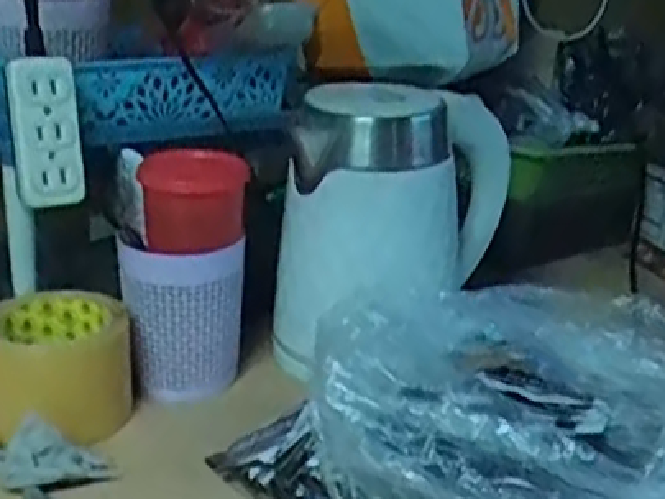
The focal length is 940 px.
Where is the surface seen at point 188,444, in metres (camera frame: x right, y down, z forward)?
(-0.098, 0.132, 0.639)

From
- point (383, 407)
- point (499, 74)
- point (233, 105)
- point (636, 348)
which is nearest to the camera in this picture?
point (383, 407)

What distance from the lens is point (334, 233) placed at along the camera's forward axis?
672 mm

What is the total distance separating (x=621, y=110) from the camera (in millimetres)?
1044

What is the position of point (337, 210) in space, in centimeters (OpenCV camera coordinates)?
(0.4, -2.7, 66.6)

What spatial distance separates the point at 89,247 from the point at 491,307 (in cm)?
30.5

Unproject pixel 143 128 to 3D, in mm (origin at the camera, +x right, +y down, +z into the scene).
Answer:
(-146, -94, 731)

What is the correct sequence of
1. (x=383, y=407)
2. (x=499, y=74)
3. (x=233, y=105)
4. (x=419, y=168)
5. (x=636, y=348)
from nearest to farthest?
1. (x=383, y=407)
2. (x=636, y=348)
3. (x=419, y=168)
4. (x=233, y=105)
5. (x=499, y=74)

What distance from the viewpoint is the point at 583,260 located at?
101.7cm

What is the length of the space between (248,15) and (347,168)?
15.3cm

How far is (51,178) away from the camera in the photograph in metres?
0.647

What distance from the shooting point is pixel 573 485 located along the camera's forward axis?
0.476 metres

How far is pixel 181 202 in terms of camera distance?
662 millimetres

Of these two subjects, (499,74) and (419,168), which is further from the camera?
(499,74)

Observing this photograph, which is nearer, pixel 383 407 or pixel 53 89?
pixel 383 407

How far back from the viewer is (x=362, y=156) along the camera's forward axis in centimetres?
69.9

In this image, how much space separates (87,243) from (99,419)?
14.2 centimetres

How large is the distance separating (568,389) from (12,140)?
0.416 m

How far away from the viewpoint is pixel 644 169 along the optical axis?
0.974 metres

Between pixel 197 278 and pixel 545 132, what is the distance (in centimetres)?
50.3

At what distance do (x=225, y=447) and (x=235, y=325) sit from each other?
10.6 centimetres

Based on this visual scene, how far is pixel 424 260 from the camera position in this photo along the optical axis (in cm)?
67.7
